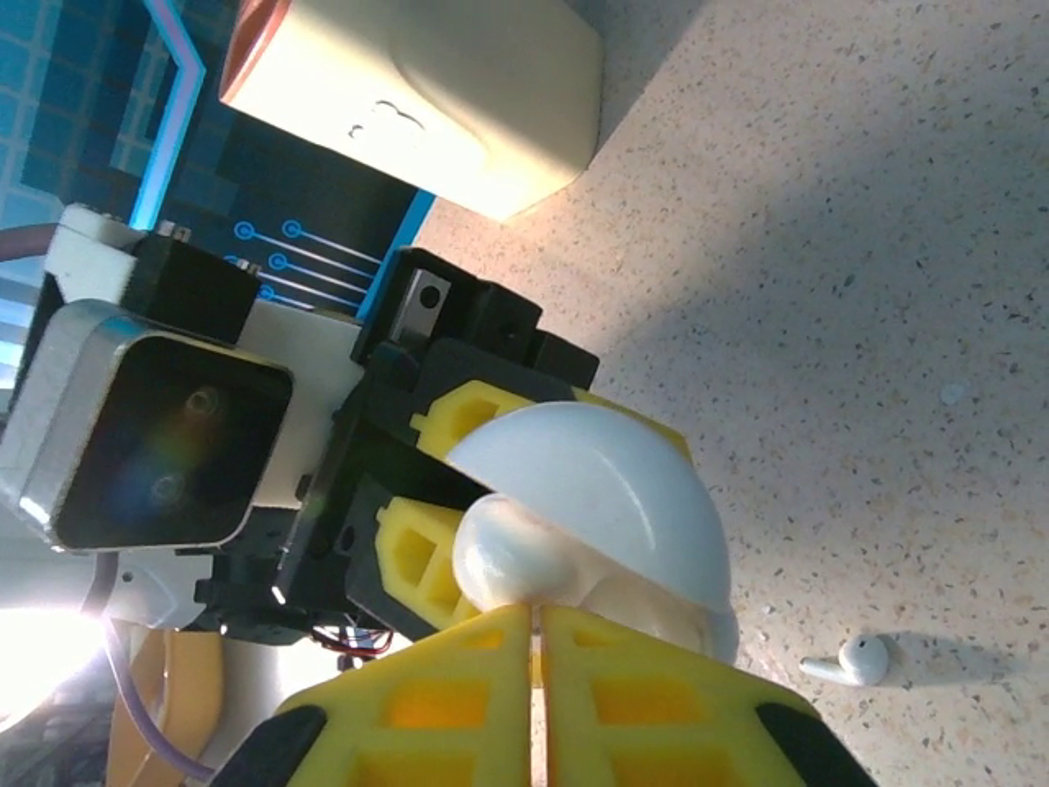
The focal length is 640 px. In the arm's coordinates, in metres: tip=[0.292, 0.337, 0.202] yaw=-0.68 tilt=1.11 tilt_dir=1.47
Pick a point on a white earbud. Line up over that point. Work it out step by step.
White earbud: at (861, 664)
Spot straight below the gripper: (966, 648)
Error right in the picture ≈ -0.031 m
Error up in the picture ≈ -0.005 m
Picture right, in the arm's axes = (cos(yaw), sin(yaw)) = (cos(-0.68), sin(-0.68)) = (0.778, -0.629)
Picture up, in the arm's axes = (-sin(yaw), cos(yaw)) = (0.629, 0.778)
Move = error right · picture right + error up · picture up = -0.031 · (0.778, -0.629) + (-0.005) · (0.629, 0.778) = (-0.027, 0.016) m
Target = tip + move = (0.292, 0.337) + (-0.027, 0.016) = (0.265, 0.353) m
Distance to move = √((-0.027)² + 0.016²) = 0.031 m
Lined up before moving (within 0.02 m)? 0.031 ≥ 0.02, so no
